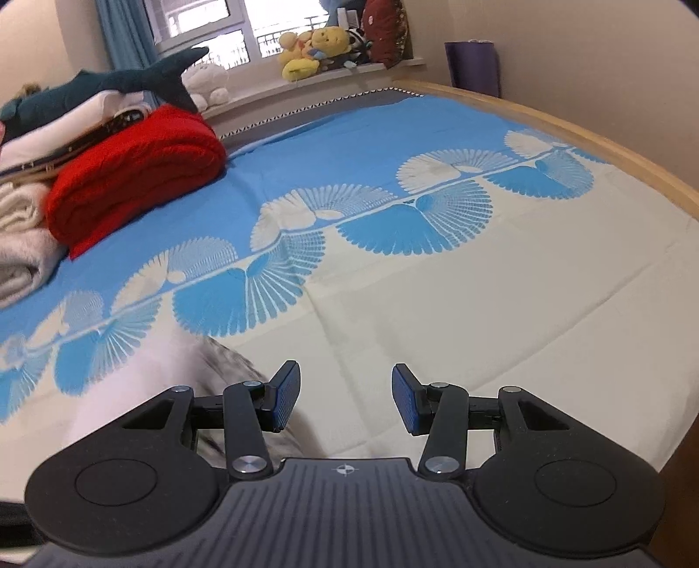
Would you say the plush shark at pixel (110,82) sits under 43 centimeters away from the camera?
nope
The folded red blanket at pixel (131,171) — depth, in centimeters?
Looks like 69.1 centimeters.
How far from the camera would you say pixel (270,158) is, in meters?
I'd estimate 0.854 meters.
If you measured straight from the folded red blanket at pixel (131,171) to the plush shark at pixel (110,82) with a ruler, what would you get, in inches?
Best guess: 14.9 inches.
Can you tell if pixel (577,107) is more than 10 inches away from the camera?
yep
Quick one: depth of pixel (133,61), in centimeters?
Looks like 116.7 centimeters.
